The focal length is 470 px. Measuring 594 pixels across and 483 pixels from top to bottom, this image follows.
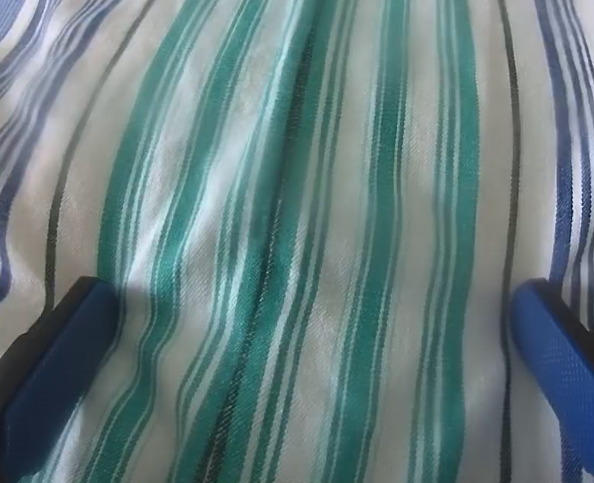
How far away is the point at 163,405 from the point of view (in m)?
0.08

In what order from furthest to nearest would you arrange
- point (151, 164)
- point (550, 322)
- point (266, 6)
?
point (266, 6) → point (151, 164) → point (550, 322)

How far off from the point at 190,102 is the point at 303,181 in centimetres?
3.8

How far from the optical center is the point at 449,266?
0.302ft

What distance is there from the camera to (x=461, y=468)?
0.07 metres

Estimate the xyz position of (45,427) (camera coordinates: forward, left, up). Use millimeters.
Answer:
(68, 42, -33)

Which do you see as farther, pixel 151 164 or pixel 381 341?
pixel 151 164

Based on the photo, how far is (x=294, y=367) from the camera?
85mm

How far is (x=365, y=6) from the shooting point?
0.431ft

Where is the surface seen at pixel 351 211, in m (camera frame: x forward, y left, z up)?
(0.099, -0.011, 0.006)

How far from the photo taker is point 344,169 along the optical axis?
0.340 feet

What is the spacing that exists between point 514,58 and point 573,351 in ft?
0.29

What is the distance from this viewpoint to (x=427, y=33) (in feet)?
0.41

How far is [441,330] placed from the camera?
8.6cm

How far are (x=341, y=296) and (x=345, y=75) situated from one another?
6.0 centimetres

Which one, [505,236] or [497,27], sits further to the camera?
[497,27]

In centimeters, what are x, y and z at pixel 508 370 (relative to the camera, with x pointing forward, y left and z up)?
(8.2, -4.0, -2.6)

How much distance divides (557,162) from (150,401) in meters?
0.10

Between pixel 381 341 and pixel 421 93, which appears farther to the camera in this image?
pixel 421 93

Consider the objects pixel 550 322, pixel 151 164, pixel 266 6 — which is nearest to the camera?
pixel 550 322

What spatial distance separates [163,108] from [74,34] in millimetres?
57

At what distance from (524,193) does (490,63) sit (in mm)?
44

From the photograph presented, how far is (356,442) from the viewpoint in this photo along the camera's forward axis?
0.256 ft
